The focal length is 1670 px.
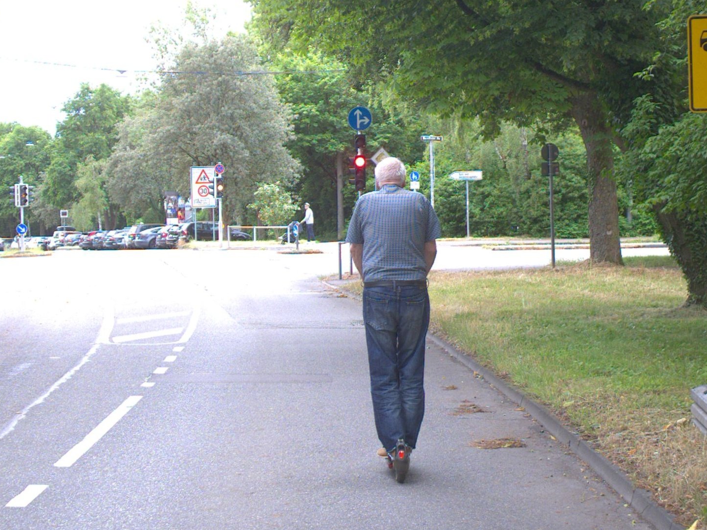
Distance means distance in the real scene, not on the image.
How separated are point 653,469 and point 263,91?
70907mm

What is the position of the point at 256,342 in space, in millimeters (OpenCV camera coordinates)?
(-1256, 986, 21581)

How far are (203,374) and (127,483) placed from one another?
724 cm

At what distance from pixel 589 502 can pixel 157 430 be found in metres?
4.22

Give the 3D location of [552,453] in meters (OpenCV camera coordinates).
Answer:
(1.35, 1.27, 11.34)

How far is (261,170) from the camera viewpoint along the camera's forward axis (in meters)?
79.3

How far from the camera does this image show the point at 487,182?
239 feet

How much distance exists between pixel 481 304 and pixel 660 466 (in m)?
15.0

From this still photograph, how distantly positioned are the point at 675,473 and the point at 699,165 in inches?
265

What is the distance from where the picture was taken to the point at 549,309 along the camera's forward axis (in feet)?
73.2

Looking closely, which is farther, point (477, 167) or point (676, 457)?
point (477, 167)

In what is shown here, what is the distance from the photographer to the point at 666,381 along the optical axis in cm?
1366

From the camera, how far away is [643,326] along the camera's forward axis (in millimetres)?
19011

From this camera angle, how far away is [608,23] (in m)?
18.0

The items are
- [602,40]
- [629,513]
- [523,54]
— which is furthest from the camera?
[523,54]

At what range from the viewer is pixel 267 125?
7980 centimetres

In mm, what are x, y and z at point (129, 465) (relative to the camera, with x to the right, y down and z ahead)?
(-1426, 1262, 10636)

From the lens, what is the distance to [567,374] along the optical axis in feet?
49.3

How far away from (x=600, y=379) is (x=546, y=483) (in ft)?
14.7

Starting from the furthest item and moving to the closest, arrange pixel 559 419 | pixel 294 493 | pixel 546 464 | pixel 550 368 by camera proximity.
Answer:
pixel 550 368 > pixel 559 419 > pixel 546 464 > pixel 294 493

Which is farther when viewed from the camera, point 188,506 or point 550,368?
point 550,368

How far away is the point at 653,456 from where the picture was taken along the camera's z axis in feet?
32.0

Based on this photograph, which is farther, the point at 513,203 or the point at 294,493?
the point at 513,203
